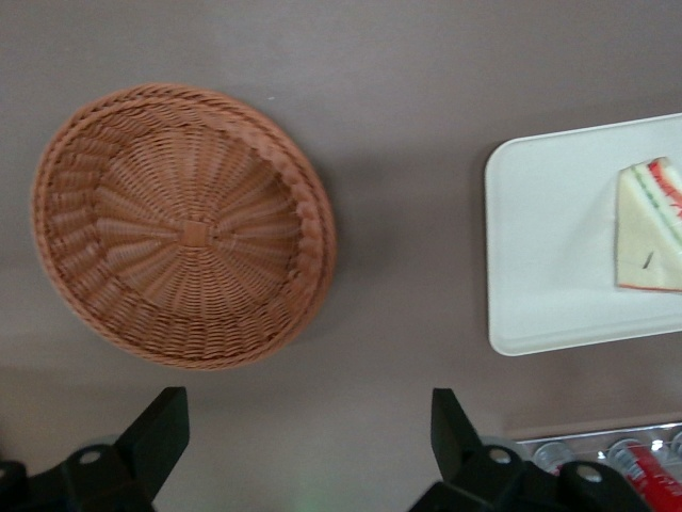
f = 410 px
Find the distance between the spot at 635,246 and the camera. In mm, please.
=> ~479 mm
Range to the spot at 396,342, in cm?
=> ~51.8 cm
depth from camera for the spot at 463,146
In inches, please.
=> ~17.0 in
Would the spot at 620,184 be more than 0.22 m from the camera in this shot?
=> yes
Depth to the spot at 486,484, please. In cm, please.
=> ~9.2 cm
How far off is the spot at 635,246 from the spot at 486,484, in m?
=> ~0.499 m
